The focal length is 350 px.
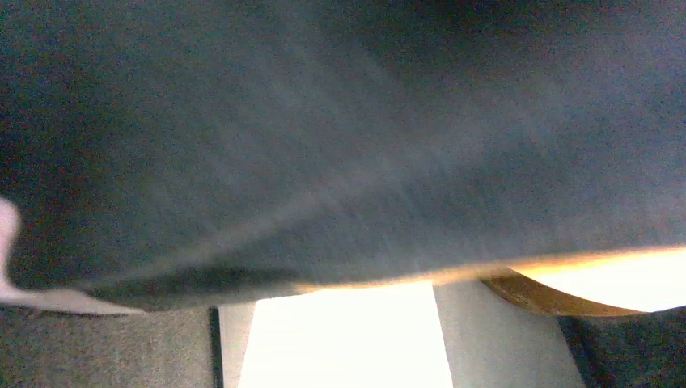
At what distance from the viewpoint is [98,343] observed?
0.05 metres

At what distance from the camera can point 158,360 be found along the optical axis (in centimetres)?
6.9

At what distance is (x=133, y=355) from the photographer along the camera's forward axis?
0.06 metres

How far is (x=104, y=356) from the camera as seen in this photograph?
0.06 metres

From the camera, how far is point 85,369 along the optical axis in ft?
0.18

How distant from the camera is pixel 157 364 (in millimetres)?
69

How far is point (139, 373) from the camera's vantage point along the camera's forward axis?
65 millimetres
